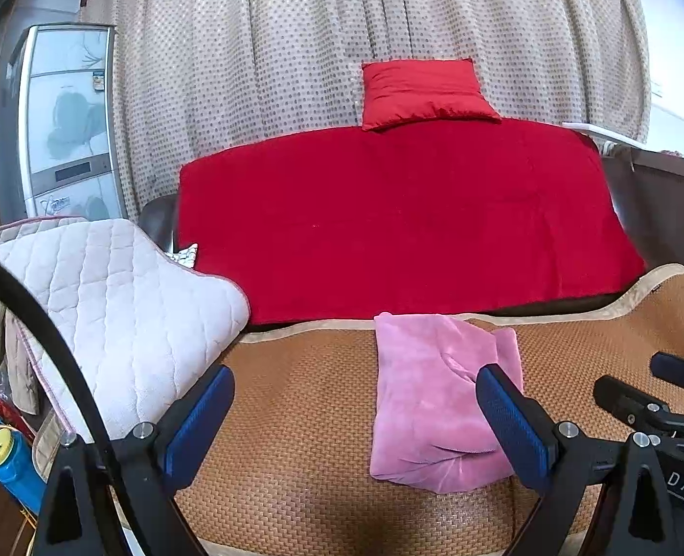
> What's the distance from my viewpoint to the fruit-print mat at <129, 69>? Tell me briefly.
I'd need a view that shows the fruit-print mat, and this one doesn't.
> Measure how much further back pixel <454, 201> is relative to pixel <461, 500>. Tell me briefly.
43.7 cm more distance.
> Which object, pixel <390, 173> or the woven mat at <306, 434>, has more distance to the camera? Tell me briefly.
Pixel <390, 173>, by depth.
